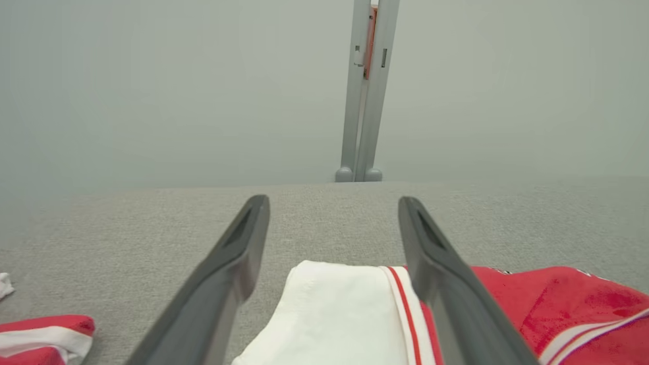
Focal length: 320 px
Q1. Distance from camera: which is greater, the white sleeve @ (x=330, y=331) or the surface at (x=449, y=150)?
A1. The farther one is the surface at (x=449, y=150).

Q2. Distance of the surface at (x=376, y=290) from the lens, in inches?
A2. It's 8.8 in away.

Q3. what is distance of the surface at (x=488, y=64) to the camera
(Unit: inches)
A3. I'd estimate 26.1 in.

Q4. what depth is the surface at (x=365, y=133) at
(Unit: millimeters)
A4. 706 mm, roughly.

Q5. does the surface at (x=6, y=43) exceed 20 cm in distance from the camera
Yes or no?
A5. Yes

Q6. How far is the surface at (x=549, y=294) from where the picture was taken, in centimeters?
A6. Roughly 22.0 cm from the viewpoint.

